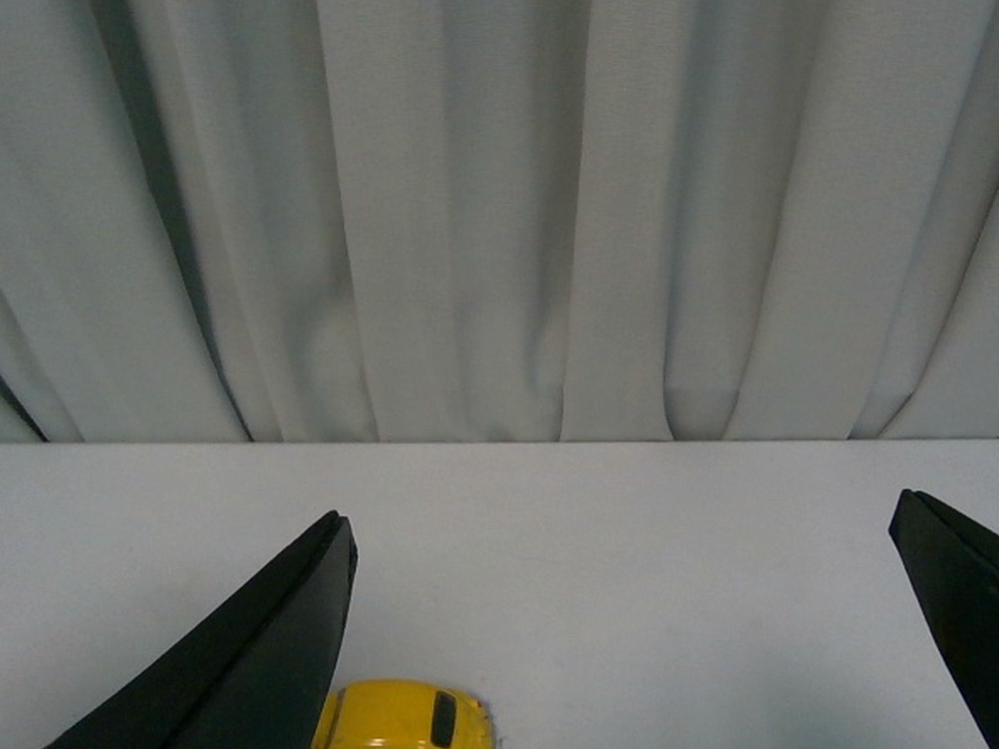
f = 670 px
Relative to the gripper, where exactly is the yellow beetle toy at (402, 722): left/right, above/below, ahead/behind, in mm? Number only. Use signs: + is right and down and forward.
[-73, 230, 110]
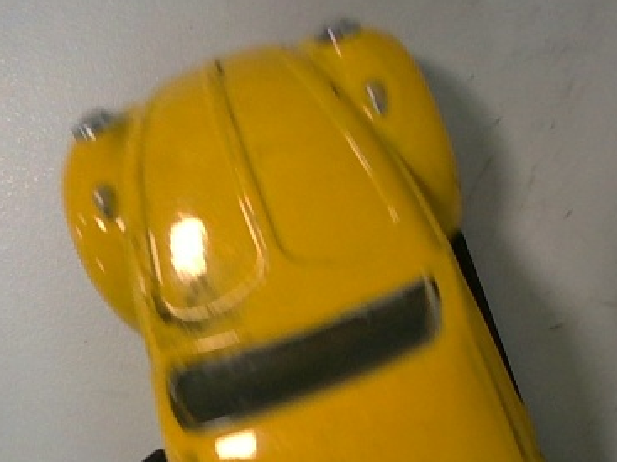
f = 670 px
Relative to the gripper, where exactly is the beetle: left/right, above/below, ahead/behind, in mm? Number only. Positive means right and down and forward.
[-12, -23, -16]
